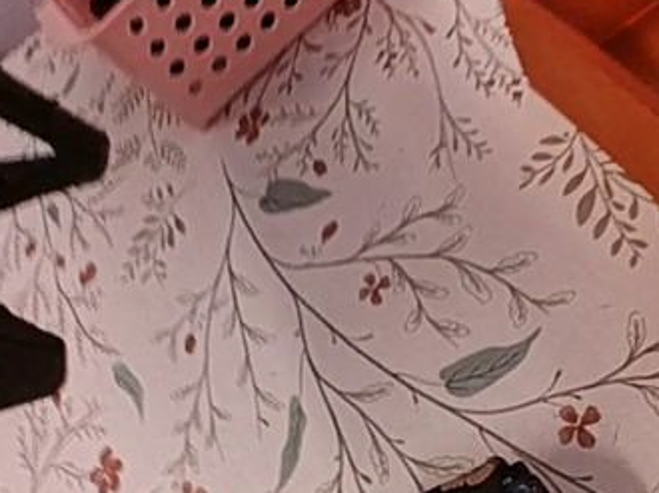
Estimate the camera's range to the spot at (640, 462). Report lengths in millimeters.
176 mm

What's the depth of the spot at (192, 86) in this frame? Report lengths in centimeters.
30.2 cm

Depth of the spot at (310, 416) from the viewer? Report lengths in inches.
9.1 in

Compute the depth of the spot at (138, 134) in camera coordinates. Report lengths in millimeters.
345 mm

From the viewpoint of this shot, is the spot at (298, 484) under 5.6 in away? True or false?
False

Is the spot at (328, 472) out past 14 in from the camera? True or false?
False

